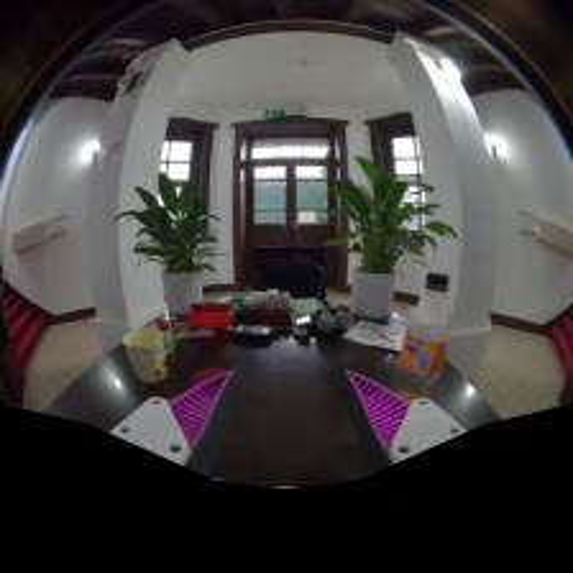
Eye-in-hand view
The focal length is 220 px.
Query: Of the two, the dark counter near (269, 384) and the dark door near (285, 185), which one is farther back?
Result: the dark door
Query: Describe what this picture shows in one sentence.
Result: A wide fisheye view shows a dark table holding a mug, a plastic bottle, two leafy plants in white pots and assorted small items, with white pillars and dark-framed glass doors behind it.
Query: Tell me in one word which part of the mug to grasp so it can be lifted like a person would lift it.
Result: Handle
